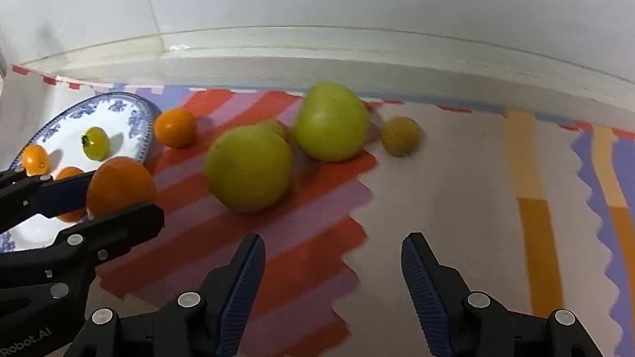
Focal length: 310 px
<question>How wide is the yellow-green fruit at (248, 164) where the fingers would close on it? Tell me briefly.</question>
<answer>The real width of the yellow-green fruit at (248, 164) is roughly 0.05 m.</answer>
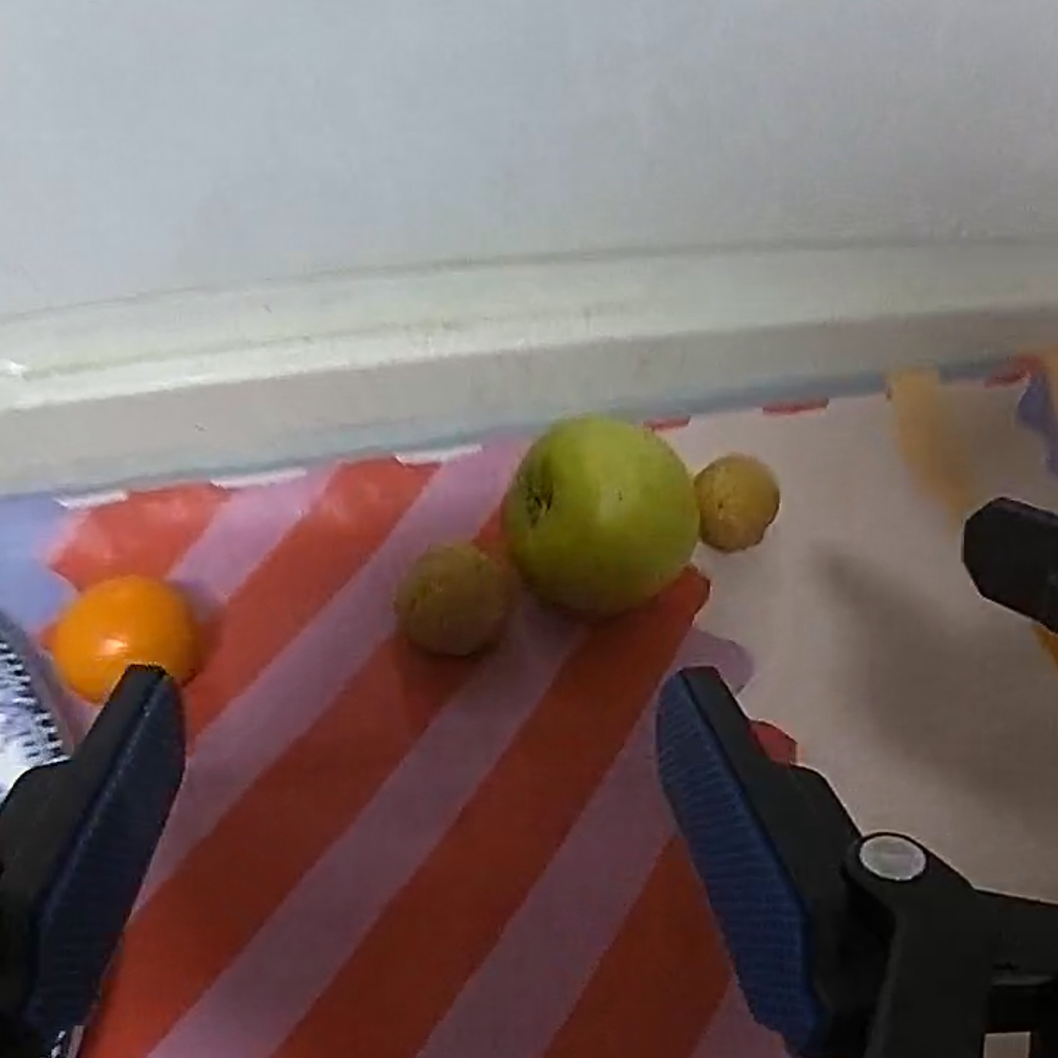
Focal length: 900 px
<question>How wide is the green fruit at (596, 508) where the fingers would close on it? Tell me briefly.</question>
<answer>The real width of the green fruit at (596, 508) is roughly 0.05 m.</answer>
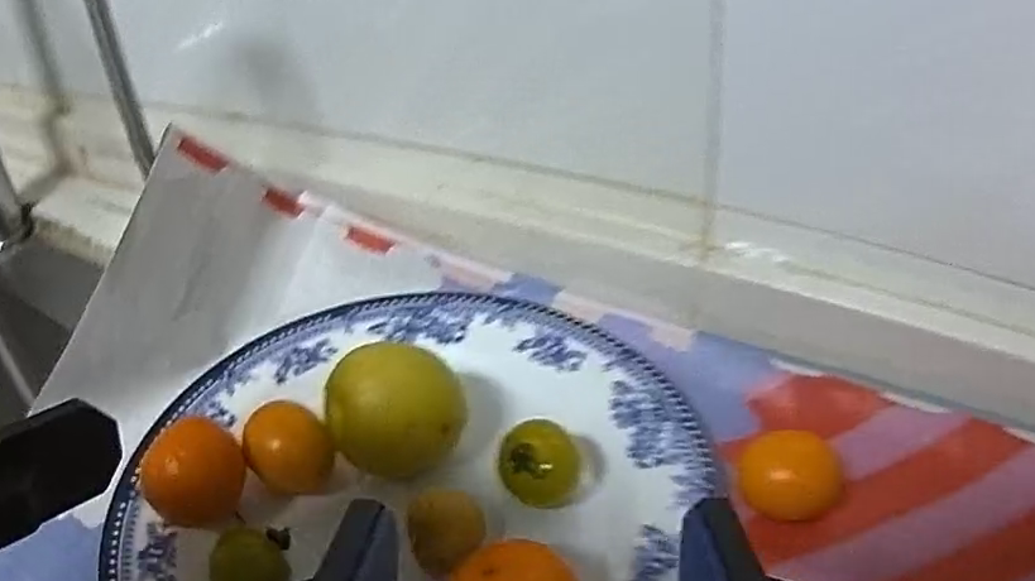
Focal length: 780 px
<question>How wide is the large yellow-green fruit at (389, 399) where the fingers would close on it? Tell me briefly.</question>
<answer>The real width of the large yellow-green fruit at (389, 399) is roughly 0.05 m.</answer>
